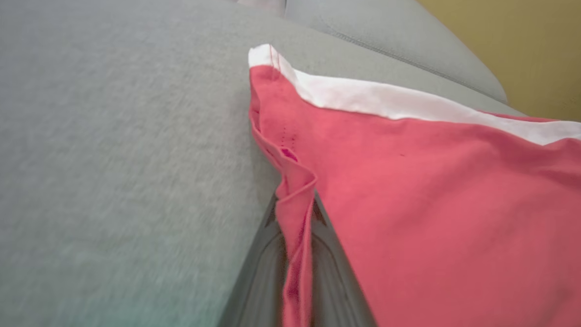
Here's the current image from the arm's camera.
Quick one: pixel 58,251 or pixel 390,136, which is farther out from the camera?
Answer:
Of pixel 390,136 and pixel 58,251, the more distant from the viewpoint is pixel 390,136.
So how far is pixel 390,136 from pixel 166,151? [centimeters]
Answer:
The direct distance between pixel 390,136 and pixel 166,151 works out to 13.1 cm.
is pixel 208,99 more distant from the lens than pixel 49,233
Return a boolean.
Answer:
True
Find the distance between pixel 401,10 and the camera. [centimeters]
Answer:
The estimated depth of pixel 401,10 from the camera is 64.5 cm.
